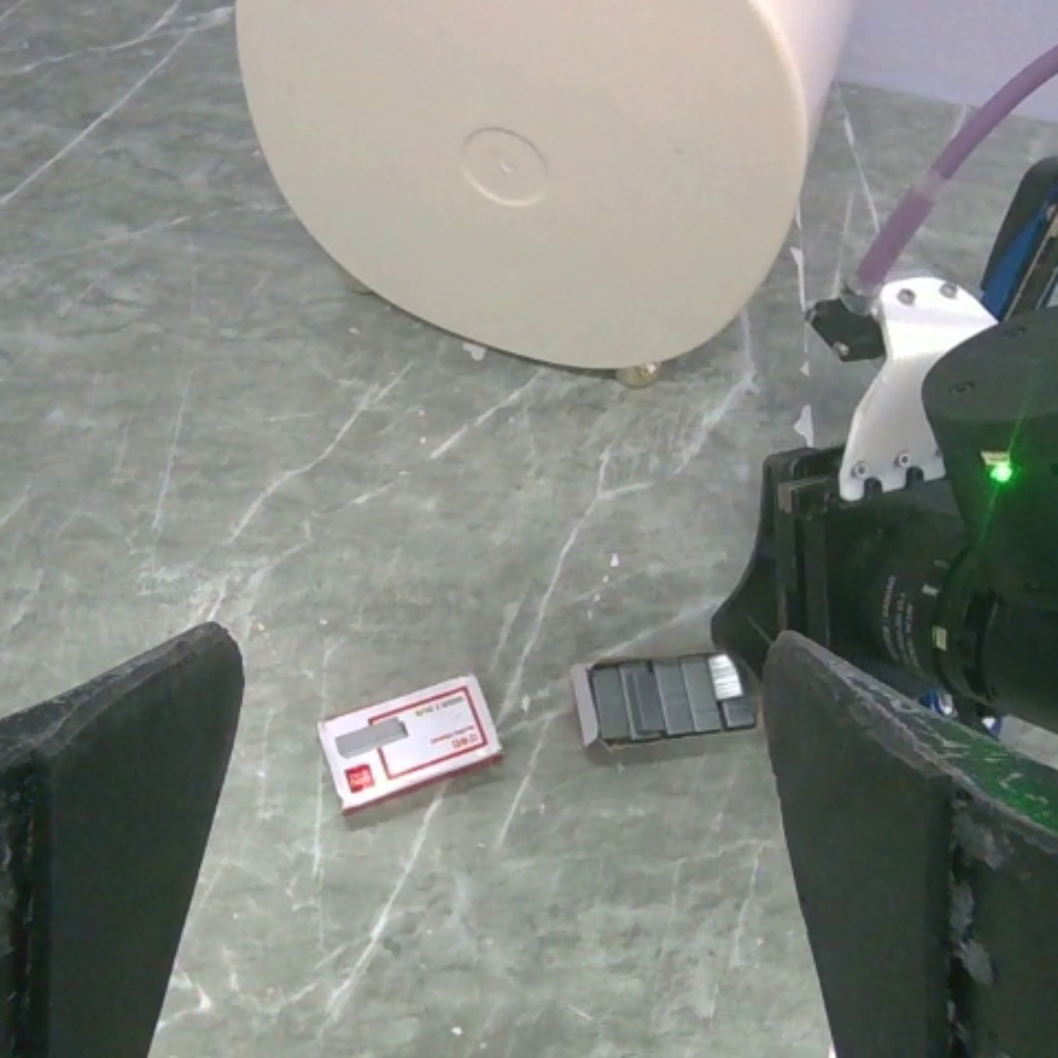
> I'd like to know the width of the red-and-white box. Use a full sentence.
A gripper closing on the red-and-white box needs an opening of about 1.4 inches.
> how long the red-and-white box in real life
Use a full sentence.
In real life, the red-and-white box is about 2.7 inches long.
